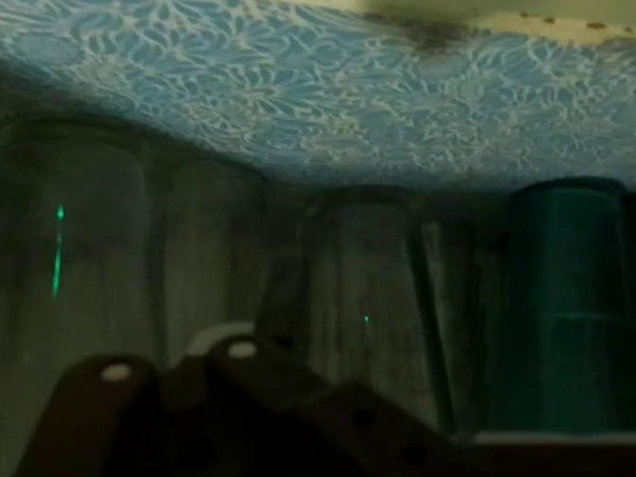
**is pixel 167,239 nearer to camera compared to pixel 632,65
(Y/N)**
N

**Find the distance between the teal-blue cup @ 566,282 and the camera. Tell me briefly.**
In this image, the depth of the teal-blue cup @ 566,282 is roughly 38.1 cm.

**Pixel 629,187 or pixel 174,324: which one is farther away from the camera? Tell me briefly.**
Between pixel 174,324 and pixel 629,187, the one that lies farther from the camera is pixel 629,187.

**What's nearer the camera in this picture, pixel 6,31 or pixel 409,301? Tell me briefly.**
Measured from the camera, the closer of pixel 6,31 and pixel 409,301 is pixel 6,31.

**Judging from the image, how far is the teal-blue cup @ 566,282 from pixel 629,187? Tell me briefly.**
A string stretched from the teal-blue cup @ 566,282 to pixel 629,187 would measure 8.0 cm.

